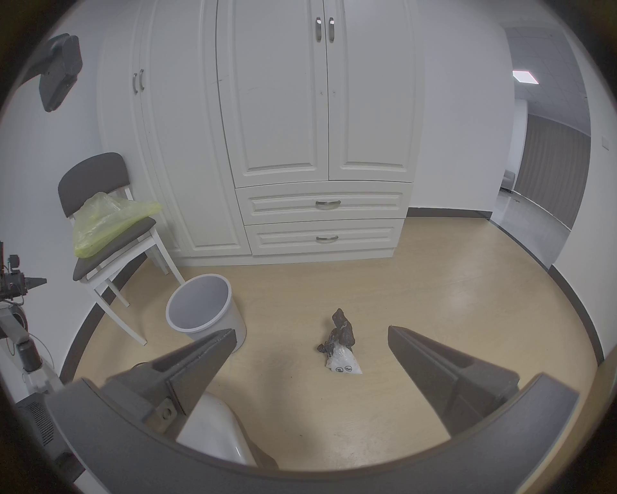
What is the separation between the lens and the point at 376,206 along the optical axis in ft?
2.35

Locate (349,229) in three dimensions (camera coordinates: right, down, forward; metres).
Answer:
(0.197, -0.087, 0.789)

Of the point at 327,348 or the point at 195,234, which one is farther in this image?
the point at 195,234

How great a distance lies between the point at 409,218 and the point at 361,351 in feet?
4.06

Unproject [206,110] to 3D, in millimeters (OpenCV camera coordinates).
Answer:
(-387, -516, 450)

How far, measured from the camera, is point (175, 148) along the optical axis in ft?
1.69

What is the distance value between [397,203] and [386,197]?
67mm

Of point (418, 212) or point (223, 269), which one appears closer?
point (223, 269)

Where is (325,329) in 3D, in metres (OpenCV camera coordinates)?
(0.065, 0.315, 0.602)

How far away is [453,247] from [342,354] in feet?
3.65

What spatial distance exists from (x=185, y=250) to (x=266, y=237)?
1.700 ft

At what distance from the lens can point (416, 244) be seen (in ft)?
3.30

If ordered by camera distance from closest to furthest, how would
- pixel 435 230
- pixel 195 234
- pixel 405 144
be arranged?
pixel 405 144, pixel 195 234, pixel 435 230

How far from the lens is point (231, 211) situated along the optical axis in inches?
28.01

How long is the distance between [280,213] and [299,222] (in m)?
0.10

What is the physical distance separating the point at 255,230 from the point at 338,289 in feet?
1.58

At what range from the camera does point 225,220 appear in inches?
29.17

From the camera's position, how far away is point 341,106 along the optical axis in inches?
18.77

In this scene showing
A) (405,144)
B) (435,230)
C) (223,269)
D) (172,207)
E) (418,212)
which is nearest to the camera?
(405,144)

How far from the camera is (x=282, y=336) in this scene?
583mm

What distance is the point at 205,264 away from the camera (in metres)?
0.91

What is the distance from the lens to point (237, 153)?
1.856 feet

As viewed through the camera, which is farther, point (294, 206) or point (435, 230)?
point (435, 230)
